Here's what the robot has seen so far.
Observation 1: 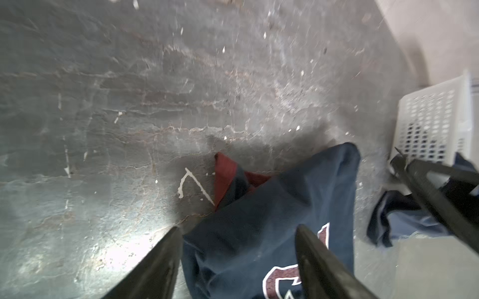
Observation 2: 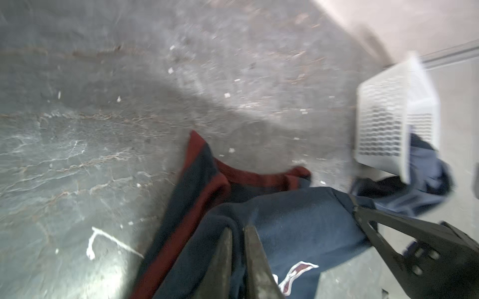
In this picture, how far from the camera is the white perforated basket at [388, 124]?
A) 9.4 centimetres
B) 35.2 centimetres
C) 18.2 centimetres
B)
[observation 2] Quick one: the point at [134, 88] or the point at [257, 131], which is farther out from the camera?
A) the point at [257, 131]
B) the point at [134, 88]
A)
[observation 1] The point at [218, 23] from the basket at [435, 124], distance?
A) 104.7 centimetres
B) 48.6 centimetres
B)
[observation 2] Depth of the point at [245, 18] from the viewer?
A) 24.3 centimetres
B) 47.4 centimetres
A)
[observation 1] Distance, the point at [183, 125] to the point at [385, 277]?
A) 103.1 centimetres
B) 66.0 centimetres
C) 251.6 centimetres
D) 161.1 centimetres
B)
